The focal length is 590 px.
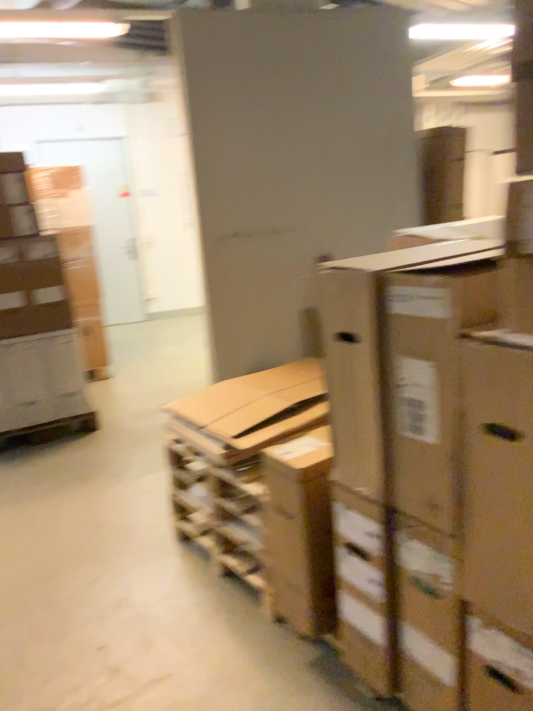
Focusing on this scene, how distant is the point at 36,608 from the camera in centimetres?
238

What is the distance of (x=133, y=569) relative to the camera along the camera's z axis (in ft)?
8.45

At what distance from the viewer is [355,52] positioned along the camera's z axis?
3.36 metres

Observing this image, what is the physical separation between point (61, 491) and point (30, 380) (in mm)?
945

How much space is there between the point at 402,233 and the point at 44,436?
3.10 metres

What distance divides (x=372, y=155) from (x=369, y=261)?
223cm

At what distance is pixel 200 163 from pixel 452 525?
2.45 m

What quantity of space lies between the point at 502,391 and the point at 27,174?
133 inches

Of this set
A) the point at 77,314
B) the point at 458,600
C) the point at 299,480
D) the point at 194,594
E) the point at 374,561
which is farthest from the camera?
the point at 77,314

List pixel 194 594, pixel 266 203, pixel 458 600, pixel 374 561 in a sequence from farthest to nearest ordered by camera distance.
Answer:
pixel 266 203 > pixel 194 594 > pixel 374 561 > pixel 458 600

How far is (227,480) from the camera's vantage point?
2.53m

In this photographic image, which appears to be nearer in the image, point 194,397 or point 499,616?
point 499,616

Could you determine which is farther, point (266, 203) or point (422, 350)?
point (266, 203)

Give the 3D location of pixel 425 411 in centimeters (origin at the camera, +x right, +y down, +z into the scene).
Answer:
(39, 15, 143)

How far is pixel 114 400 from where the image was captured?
4641mm

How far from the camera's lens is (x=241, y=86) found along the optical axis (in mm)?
3244

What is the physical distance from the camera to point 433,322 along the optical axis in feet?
4.48

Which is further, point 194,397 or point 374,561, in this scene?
point 194,397

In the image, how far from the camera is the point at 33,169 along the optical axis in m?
3.75

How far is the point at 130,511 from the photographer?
10.0ft

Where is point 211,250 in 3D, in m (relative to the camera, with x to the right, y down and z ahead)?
(-0.31, -0.55, 3.35)

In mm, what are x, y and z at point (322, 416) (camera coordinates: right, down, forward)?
(234, 284, 2436)

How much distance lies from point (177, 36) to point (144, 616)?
9.23 feet
